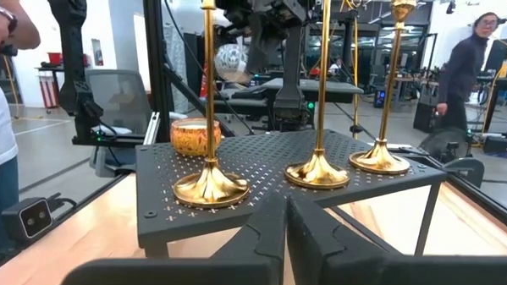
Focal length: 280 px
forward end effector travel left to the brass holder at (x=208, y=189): 106 millimetres
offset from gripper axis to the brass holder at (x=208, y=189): 53 millimetres left, then 51 millimetres down
